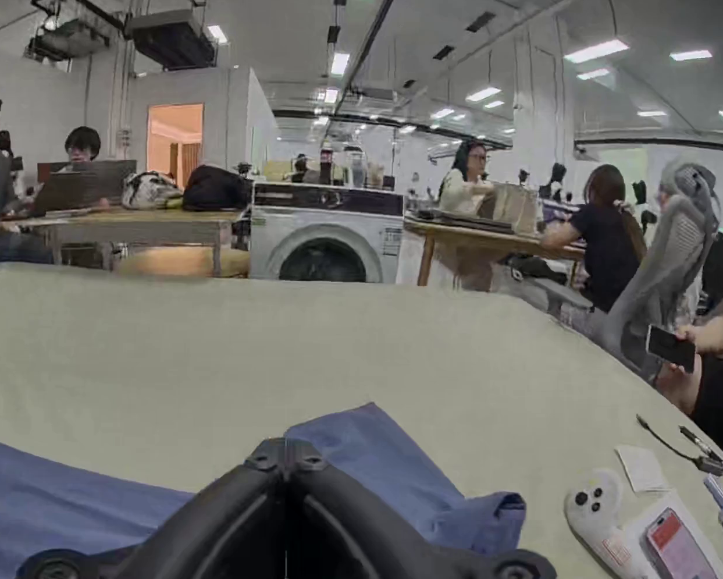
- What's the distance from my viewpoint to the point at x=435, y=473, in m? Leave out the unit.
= 0.309
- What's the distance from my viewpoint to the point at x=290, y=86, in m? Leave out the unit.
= 6.790
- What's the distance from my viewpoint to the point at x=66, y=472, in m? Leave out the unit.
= 0.190
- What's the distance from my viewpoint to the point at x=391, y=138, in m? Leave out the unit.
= 7.717
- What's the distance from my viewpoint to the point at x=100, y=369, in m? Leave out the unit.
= 0.358
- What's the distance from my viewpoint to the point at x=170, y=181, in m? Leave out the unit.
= 1.079
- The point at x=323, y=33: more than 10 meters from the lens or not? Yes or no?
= no
